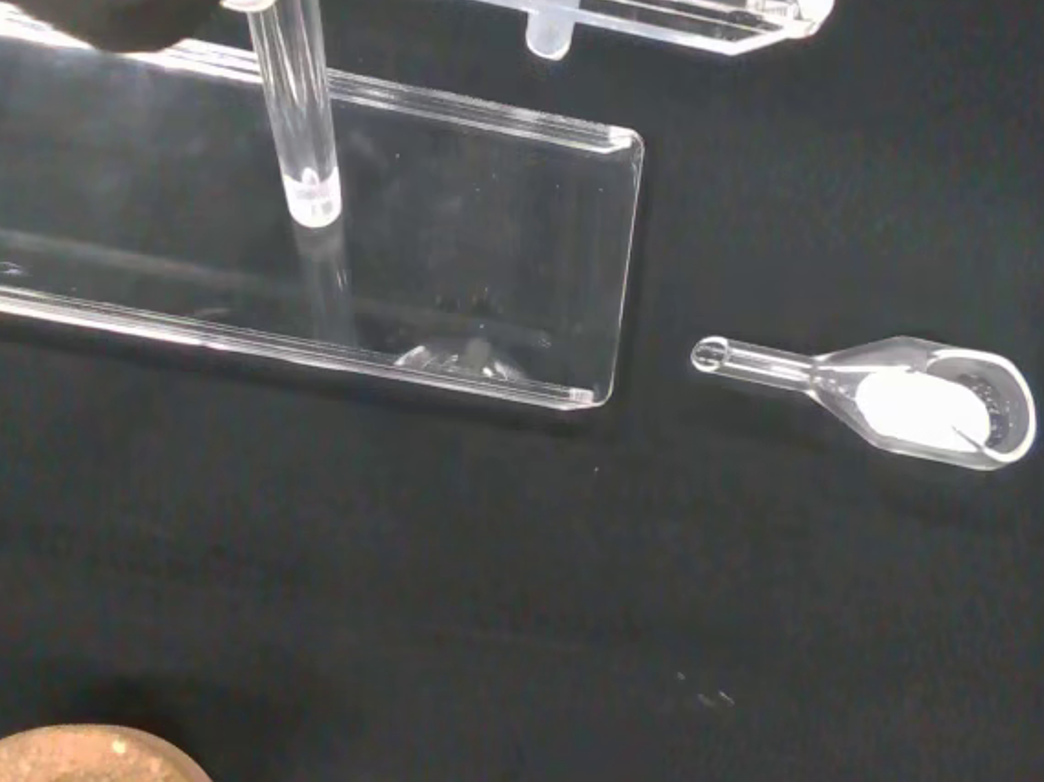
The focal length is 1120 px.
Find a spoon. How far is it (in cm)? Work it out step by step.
Pixel: (911, 400)
Edge pixels: (691, 353), (1036, 422)
Apparent size = sqrt((1036 - 691)**2 + (422 - 353)**2) = 352 px
Actual size ~ 10.8 cm
Distance = focal length * actual size / apparent size = 1120 * 10.8 / 352 = 34.4 cm
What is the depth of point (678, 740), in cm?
31.6
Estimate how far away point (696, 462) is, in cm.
34.2
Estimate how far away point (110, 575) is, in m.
0.309
